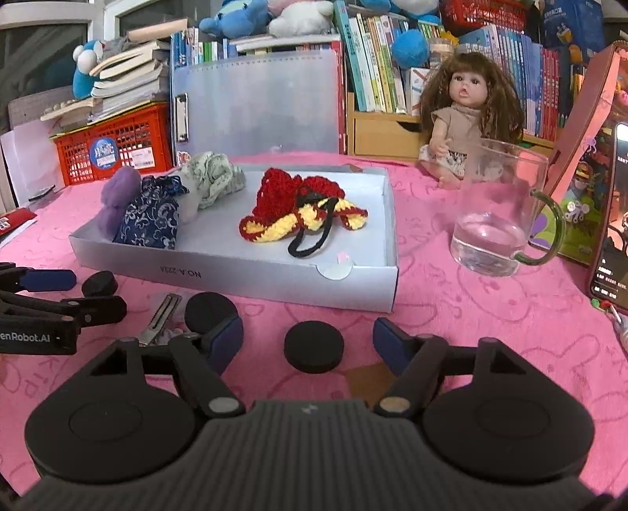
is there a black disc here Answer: yep
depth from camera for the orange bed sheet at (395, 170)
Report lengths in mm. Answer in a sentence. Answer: I don't see any orange bed sheet in this image.
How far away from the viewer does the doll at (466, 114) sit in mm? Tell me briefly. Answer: About 390 mm.
